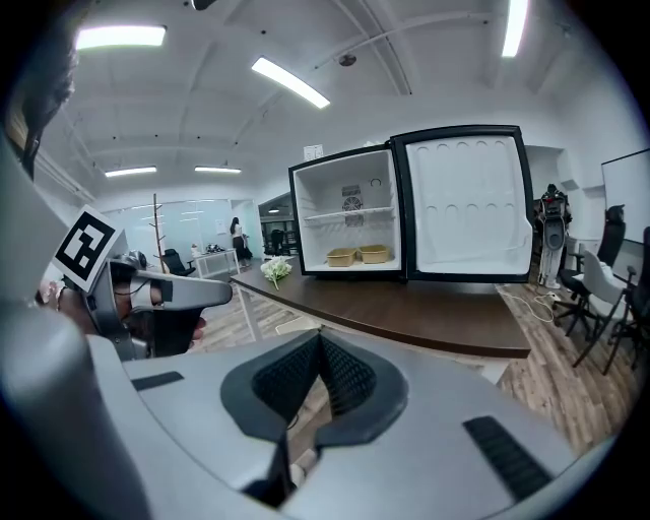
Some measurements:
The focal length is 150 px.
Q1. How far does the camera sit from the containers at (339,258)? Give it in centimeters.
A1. ~59.8 cm

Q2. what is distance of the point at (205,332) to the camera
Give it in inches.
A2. ~57.2 in

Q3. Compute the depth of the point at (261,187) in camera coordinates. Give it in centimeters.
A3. ~445.3 cm

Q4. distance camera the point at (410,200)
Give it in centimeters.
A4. ~40.5 cm

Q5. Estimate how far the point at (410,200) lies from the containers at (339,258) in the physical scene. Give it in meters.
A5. ~0.326 m

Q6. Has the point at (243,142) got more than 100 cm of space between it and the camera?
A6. yes

